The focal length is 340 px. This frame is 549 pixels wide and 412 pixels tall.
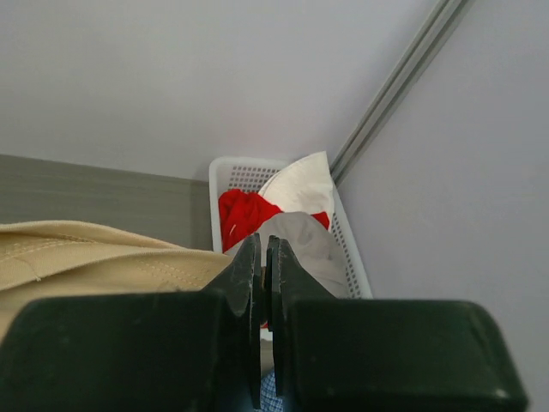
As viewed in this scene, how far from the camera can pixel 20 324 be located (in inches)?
1.30

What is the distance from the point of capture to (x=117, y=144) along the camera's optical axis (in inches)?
25.09

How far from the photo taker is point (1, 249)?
123mm

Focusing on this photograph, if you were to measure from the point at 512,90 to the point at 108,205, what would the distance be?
0.660 m

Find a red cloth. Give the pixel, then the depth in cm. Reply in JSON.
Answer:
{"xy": [240, 215], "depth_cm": 60.4}

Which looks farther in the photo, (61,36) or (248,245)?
(61,36)

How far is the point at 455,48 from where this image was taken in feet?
1.585

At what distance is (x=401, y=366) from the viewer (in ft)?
0.100

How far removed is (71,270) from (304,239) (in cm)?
45.1

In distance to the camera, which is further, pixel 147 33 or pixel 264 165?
pixel 264 165

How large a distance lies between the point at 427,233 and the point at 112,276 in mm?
457

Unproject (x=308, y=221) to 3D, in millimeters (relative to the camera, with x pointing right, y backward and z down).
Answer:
(57, -589, 28)

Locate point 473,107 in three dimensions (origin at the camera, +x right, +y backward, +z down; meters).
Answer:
(0.263, -0.443, -0.130)

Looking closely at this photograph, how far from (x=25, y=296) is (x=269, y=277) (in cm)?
9.9

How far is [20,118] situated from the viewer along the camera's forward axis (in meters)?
0.570

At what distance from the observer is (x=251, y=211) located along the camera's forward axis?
61.2 cm

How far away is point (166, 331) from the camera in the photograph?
32mm

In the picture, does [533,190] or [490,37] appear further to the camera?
[490,37]
